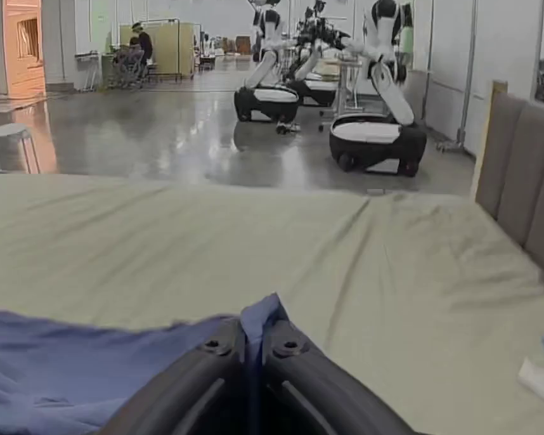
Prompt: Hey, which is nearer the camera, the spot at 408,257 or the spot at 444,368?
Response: The spot at 444,368.

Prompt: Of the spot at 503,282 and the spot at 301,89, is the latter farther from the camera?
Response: Yes.

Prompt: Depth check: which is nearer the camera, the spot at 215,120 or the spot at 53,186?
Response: The spot at 53,186.

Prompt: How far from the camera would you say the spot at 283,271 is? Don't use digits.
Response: Seventy-one centimetres.

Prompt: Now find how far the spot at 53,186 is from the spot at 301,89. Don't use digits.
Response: Four hundred twenty centimetres.

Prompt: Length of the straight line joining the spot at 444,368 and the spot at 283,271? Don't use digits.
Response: Thirty-five centimetres.

